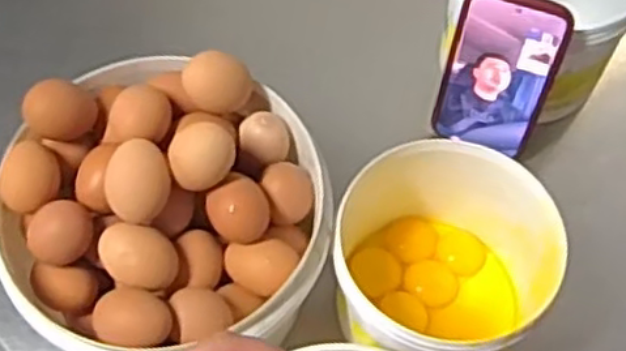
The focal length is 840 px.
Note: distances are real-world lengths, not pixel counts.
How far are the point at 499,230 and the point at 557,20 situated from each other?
166 mm

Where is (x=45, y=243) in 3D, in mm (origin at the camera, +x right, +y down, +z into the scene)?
(-182, 46, 559)

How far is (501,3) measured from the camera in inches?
25.38

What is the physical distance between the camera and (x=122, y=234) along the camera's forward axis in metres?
0.553

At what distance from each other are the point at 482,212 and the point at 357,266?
108mm

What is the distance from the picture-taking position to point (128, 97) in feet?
1.916

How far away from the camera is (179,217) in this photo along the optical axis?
59.4 cm

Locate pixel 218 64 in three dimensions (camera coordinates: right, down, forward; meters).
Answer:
(-0.066, -0.078, 0.585)

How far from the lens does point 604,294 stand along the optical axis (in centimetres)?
71.2

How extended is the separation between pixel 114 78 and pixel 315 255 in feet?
0.686

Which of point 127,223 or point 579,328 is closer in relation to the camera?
point 127,223

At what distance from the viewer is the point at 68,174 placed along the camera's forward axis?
59.4cm

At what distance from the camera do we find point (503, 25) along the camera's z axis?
65.3 centimetres

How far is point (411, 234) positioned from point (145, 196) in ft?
0.833

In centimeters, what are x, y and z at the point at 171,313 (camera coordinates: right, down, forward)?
(-9.3, 9.1, 54.7)

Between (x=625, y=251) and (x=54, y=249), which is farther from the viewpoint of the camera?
(x=625, y=251)

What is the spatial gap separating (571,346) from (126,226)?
0.370 metres

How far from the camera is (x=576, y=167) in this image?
2.501 ft

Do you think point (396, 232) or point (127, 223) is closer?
point (127, 223)

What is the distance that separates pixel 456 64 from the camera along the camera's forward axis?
27.46 inches

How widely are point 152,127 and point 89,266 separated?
0.355ft
